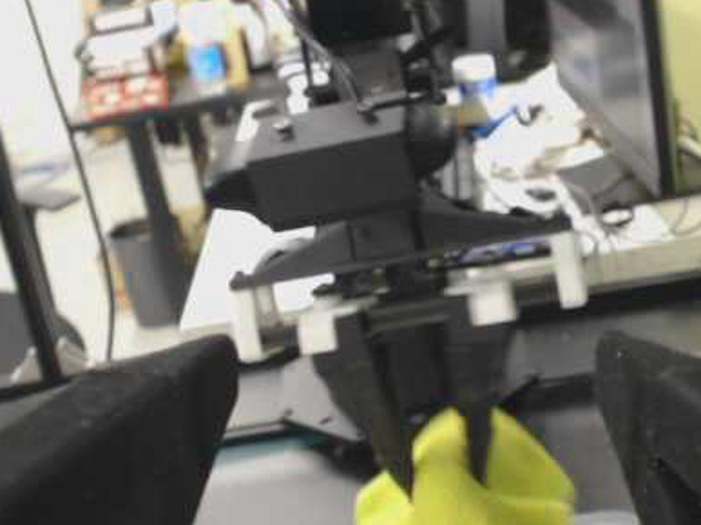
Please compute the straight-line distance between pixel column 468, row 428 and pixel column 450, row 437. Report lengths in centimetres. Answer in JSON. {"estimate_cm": 0.7}
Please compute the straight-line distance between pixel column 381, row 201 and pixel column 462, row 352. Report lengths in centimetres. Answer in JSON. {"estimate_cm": 7.0}
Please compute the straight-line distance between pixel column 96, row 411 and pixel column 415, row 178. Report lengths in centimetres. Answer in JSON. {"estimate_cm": 35.9}
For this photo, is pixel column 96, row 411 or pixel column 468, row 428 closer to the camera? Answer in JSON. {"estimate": "pixel column 96, row 411"}
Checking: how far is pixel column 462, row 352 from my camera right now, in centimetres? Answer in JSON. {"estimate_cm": 43.5}
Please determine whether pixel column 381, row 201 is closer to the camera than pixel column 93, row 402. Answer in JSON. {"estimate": false}
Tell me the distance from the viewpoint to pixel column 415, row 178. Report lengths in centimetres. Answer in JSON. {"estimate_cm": 47.0}
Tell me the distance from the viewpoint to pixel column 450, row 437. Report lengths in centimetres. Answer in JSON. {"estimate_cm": 42.2}
